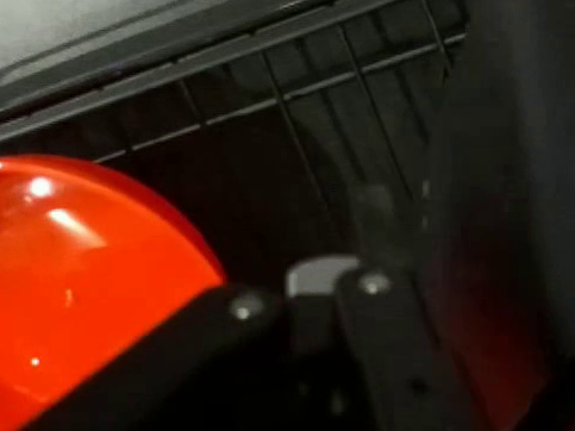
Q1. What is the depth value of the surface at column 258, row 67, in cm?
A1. about 30.2 cm

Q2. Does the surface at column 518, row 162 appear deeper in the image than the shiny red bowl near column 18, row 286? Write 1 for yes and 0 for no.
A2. 0

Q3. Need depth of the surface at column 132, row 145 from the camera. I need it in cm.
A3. about 31.6 cm

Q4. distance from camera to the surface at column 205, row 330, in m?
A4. about 0.115 m

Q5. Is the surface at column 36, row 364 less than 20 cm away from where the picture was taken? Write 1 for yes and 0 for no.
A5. 0

